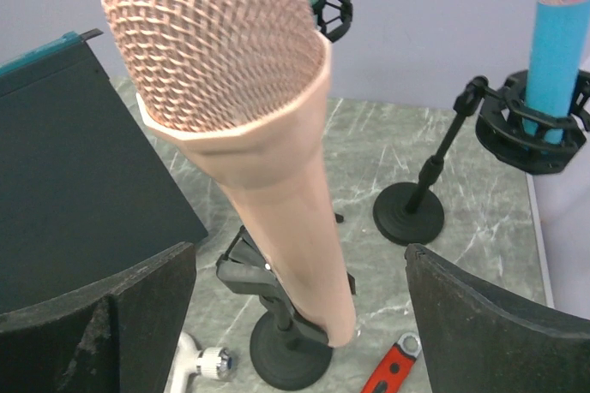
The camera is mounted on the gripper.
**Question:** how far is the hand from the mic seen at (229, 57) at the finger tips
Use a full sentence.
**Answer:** Measured from the fingertips, the mic seen at (229, 57) is 91mm away.

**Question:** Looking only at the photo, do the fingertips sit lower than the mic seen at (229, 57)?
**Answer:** Yes.

